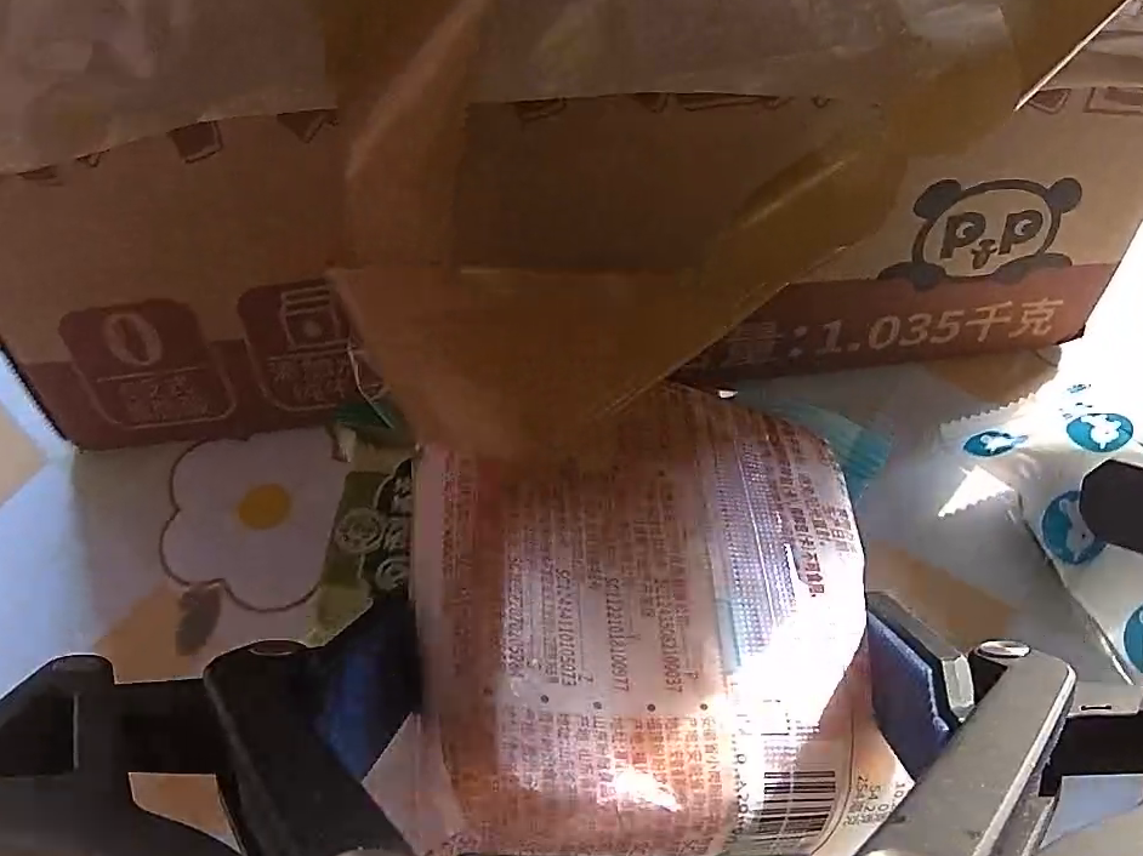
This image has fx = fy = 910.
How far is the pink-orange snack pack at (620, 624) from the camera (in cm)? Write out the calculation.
True size ≈ 6.6 cm
Edges: (418, 633), (865, 614)
Apparent size = √((865 − 418)² + (633 − 614)²) = 447 px
Distance = focal length × true size / apparent size = 910 × 6.6 / 447 = 13.4 cm
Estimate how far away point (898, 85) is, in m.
0.160
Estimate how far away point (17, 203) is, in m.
0.147
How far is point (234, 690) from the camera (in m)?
0.087
